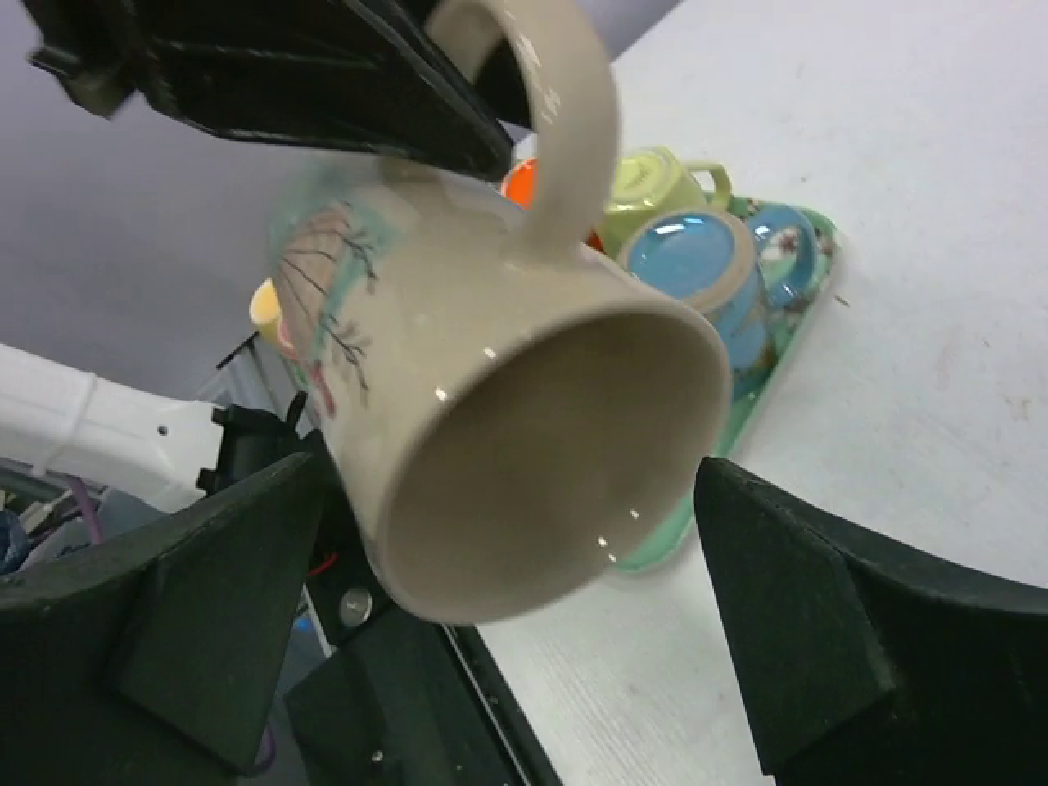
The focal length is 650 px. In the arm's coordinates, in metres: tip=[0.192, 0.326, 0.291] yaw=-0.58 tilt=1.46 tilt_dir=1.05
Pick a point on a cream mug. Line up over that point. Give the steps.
Cream mug: at (521, 405)
Going straight down, the gripper lands at: (508, 471)
Gap right in the picture: about -0.006 m (measured parallel to the ground, though from here the point appears right of the landing spot)
Gap up in the picture: about 0.032 m
Picture right, in the arm's axes = (cos(yaw), sin(yaw)) = (cos(-0.58), sin(-0.58)) = (0.836, -0.548)
Picture up, in the arm's axes = (-sin(yaw), cos(yaw)) = (0.548, 0.836)
Move = gap right * picture right + gap up * picture up = -0.006 * (0.836, -0.548) + 0.032 * (0.548, 0.836) = (0.013, 0.030) m
New position = tip + move = (0.192, 0.326) + (0.013, 0.030) = (0.205, 0.356) m
Distance to move = sqrt(0.013^2 + 0.030^2) = 0.033 m
Lined up already (within 0.02 m)? 0.033 >= 0.02, so no
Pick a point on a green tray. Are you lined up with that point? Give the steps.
Green tray: at (783, 331)
Going straight down, the gripper lands at: (508, 471)
Gap right in the picture: about 0.073 m
Gap up in the picture: about 0.214 m
Picture right, in the arm's axes = (cos(yaw), sin(yaw)) = (cos(-0.58), sin(-0.58)) = (0.836, -0.548)
Picture up, in the arm's axes = (-sin(yaw), cos(yaw)) = (0.548, 0.836)
Move = gap right * picture right + gap up * picture up = 0.073 * (0.836, -0.548) + 0.214 * (0.548, 0.836) = (0.178, 0.139) m
New position = tip + move = (0.192, 0.326) + (0.178, 0.139) = (0.370, 0.465) m
Distance to move = sqrt(0.178^2 + 0.139^2) = 0.226 m
Lined up (within 0.02 m)? 0.226 >= 0.02, so no
